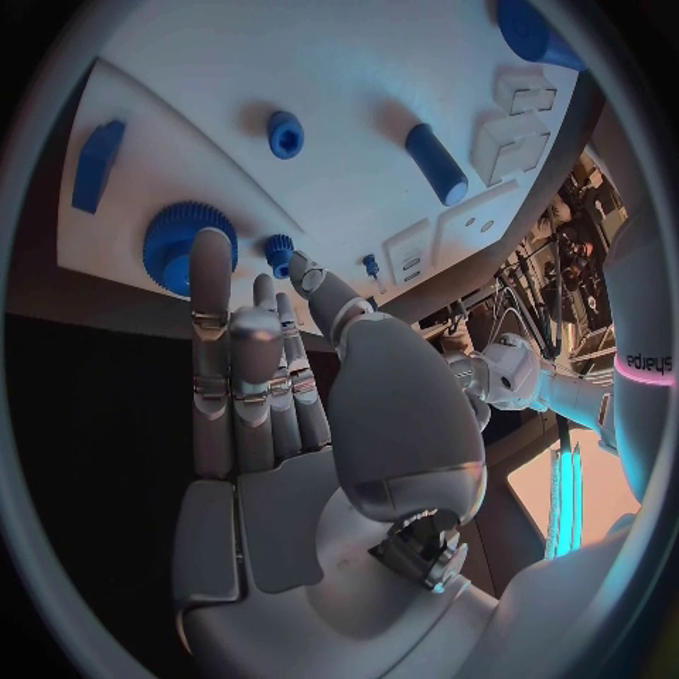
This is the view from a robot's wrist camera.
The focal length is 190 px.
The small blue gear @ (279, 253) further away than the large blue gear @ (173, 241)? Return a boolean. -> True
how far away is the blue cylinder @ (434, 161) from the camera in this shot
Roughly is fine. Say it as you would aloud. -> Sixty-eight millimetres
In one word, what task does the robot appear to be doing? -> Assembly
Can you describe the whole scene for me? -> A jointed grey robot hand is held close to a pale board fitted with blue parts, including gears and cylinders. A white robot arm is visible on the right, with a cluttered area and a bright cyan glow behind it. The view is round and distorted, like a fisheye lens.
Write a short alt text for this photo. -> A grey robotic hand reaches toward blue gears and pegs on a pale board.
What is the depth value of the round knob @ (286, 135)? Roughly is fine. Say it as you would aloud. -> Fifty-three millimetres
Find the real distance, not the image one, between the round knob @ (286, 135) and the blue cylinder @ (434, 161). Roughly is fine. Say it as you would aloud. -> Sixty-eight millimetres
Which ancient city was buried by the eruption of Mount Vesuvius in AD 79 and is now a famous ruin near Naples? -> Pompeii
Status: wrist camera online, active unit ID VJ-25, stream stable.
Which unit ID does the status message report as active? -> The active unit ID is VJ-25.
